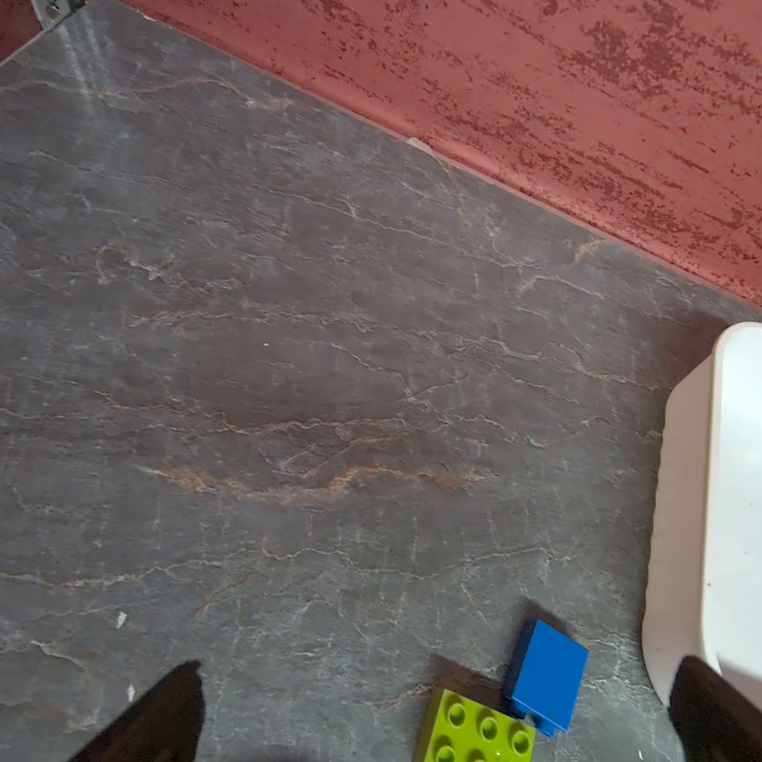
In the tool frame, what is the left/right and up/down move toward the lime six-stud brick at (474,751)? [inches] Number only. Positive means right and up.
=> 0.7, -5.3
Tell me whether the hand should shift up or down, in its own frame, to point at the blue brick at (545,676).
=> down
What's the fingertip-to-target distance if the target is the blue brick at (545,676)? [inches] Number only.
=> 6.7
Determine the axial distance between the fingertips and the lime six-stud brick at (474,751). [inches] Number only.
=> 2.6
